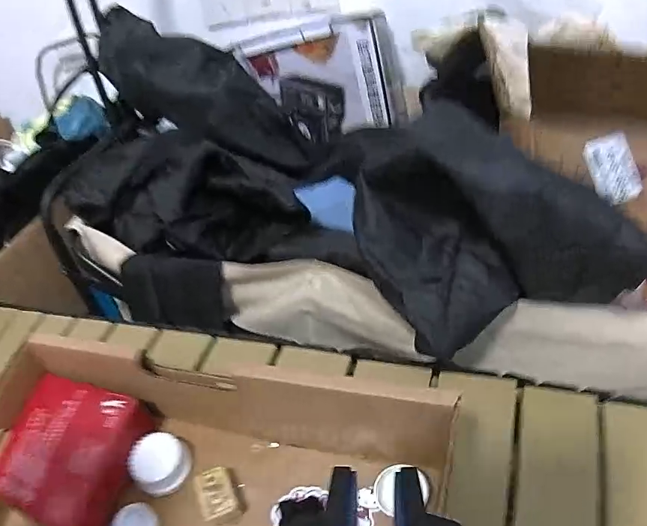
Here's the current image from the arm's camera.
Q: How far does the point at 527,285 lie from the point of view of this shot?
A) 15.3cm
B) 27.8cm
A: B
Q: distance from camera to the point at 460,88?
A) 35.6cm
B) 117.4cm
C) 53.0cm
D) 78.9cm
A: C
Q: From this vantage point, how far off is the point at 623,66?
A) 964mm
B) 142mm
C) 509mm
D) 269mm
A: D
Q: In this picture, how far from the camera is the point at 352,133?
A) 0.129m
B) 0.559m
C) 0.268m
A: B
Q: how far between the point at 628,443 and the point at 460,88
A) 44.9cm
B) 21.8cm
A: A
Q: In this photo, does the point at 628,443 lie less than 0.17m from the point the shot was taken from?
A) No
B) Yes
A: A
